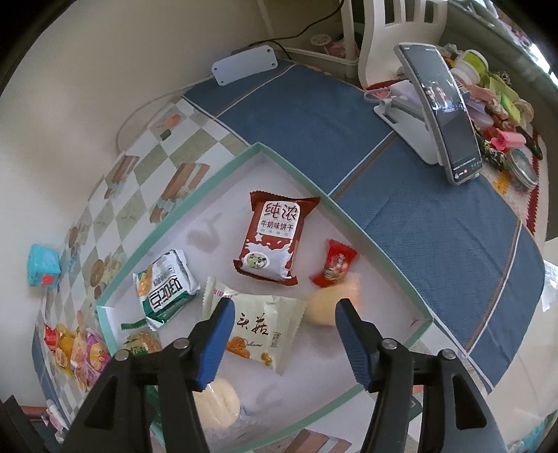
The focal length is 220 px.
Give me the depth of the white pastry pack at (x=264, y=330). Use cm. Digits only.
16.0
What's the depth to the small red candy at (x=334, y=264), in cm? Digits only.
17.0
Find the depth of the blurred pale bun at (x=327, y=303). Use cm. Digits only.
15.7
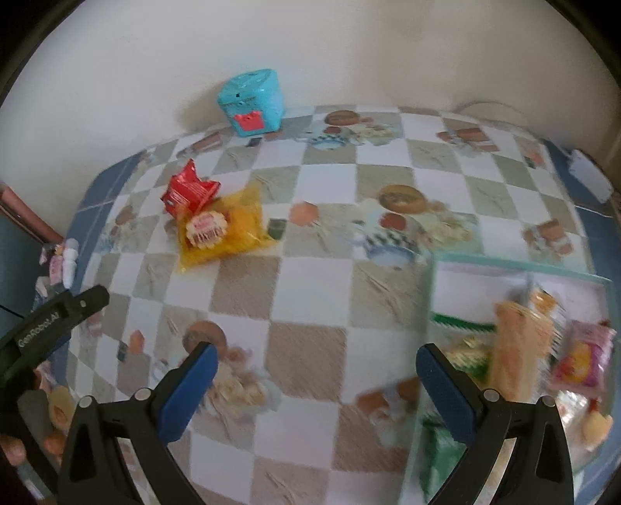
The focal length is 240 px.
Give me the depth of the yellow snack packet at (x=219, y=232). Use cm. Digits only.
20.0
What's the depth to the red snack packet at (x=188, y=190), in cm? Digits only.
23.8
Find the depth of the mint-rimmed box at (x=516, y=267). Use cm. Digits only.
16.2
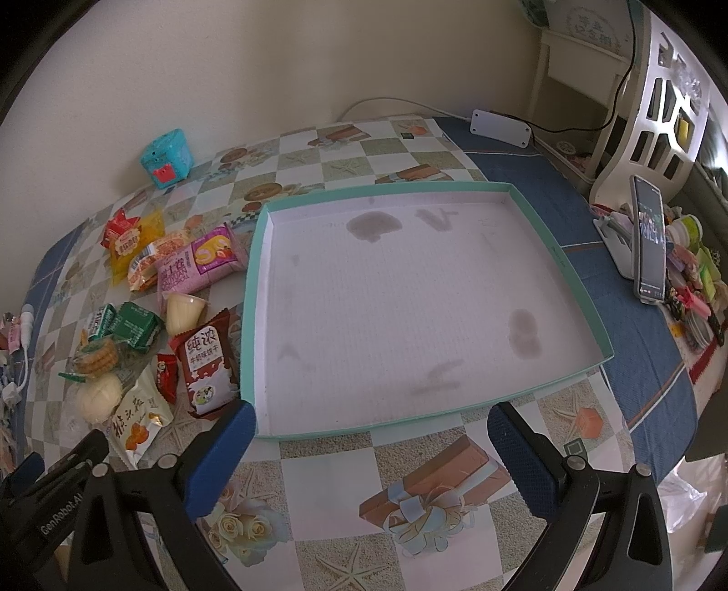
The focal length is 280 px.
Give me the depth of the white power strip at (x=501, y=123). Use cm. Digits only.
38.8
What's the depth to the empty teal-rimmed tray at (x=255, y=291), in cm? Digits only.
21.9
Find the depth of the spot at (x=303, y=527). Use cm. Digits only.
14.8
